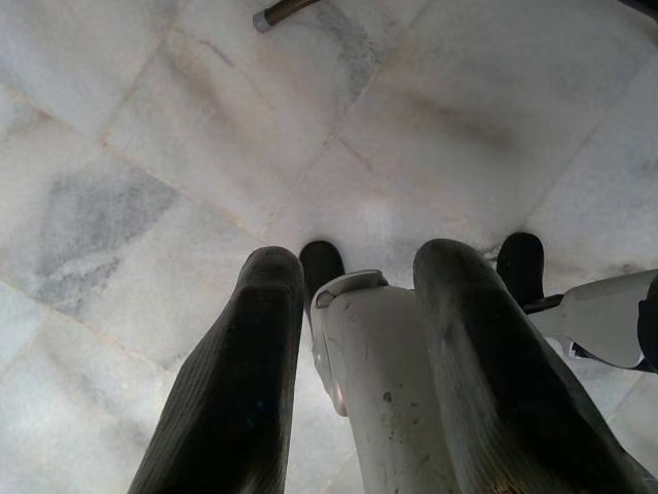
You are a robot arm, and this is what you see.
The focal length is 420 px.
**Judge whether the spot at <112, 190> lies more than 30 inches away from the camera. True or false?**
False

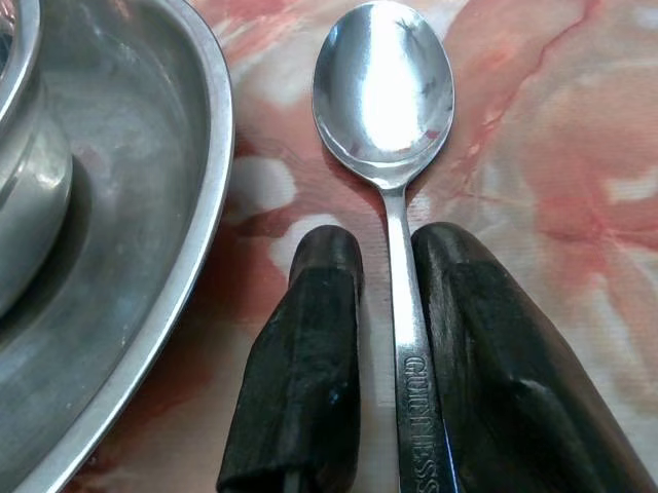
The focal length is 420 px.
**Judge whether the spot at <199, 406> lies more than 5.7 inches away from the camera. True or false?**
False

